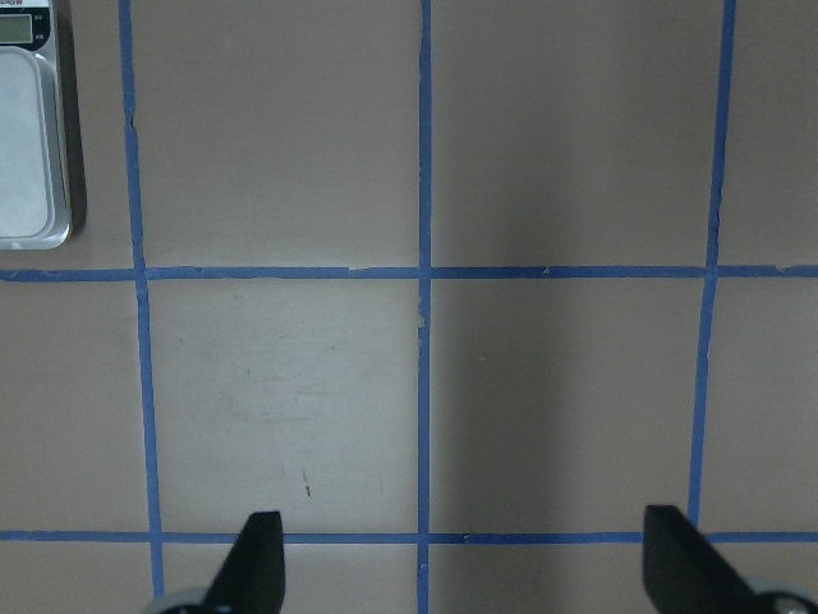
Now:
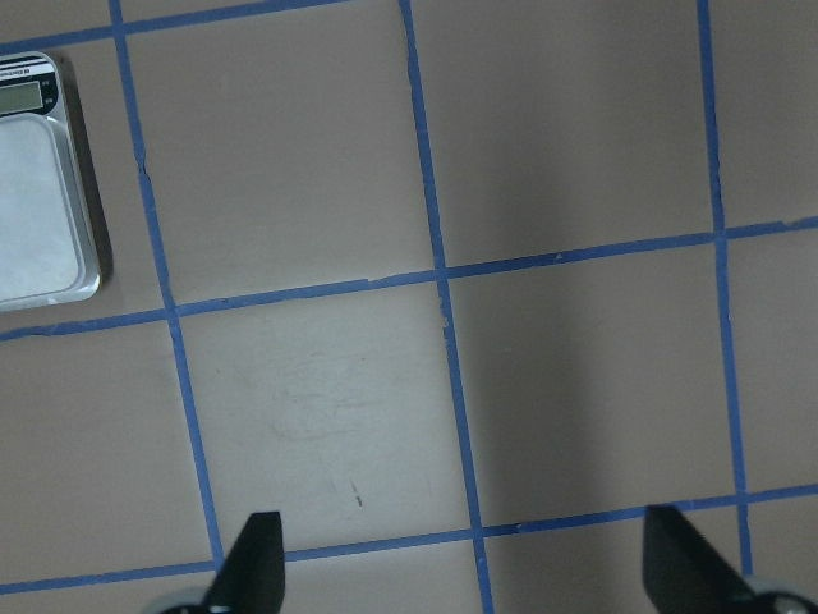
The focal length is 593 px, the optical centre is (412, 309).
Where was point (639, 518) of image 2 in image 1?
[588, 542]
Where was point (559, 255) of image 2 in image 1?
[547, 269]
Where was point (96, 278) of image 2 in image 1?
[66, 228]
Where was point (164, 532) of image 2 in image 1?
[105, 497]
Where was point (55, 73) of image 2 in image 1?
[50, 9]
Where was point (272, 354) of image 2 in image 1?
[240, 331]
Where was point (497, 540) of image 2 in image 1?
[442, 548]
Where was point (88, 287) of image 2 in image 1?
[56, 236]
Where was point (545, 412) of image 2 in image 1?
[509, 427]
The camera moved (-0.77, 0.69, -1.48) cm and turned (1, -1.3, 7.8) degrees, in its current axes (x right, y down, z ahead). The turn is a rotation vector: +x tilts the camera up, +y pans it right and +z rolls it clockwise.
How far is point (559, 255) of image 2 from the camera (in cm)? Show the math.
In image 1: (547, 269)
Lens distortion: small
With the camera's turn undone = (547, 269) rotated by (-1, 1.3, -7.8) degrees = (555, 260)
Disparity in y = 260 − 255 = 5 px, too small to triangulate
Depth by eye ≈ 51.1 cm
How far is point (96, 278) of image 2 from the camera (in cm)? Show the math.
In image 1: (66, 228)
Lens distortion: small
With the camera's turn undone = (66, 228) rotated by (-1, 1.3, -7.8) degrees = (77, 286)
Disparity in x = 77 − 96 = -19 px
Pixels from centre = 77 − 412 = -335 px
Depth = (focal length × move right − pixels from centre × move ahead) ÷ disparity = (593 × (-0.77) − (-335) × (-1.48)) ÷ (-19) = (-456.61 − 495.8) ÷ (-19) = -952.41 ÷ (-19) = 50.1 cm
